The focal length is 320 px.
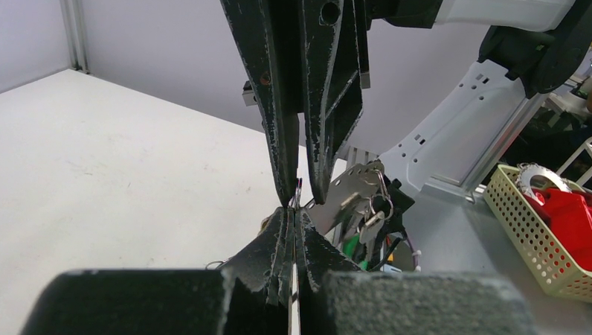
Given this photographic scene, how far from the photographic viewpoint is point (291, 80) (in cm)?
15.9

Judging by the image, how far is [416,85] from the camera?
683mm

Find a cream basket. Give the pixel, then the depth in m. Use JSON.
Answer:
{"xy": [532, 249], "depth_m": 0.590}

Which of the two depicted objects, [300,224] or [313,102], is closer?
[300,224]

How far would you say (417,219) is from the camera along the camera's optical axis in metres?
0.633

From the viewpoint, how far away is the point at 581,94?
1673mm

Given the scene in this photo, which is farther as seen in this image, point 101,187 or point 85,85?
point 85,85

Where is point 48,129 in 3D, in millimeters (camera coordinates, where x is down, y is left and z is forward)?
(-68, 445, 578)

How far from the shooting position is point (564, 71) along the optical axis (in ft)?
1.229

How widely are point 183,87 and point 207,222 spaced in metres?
0.440

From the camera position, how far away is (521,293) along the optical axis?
1.773 feet

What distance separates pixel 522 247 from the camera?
0.612 m

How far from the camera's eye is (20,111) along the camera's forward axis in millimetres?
602

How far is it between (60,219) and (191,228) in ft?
0.575

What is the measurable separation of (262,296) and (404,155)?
1.432ft

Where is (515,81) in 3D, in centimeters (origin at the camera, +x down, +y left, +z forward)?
(-10.2, -26.1, 38.1)

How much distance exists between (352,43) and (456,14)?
0.188m

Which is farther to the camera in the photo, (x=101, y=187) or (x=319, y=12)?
(x=101, y=187)
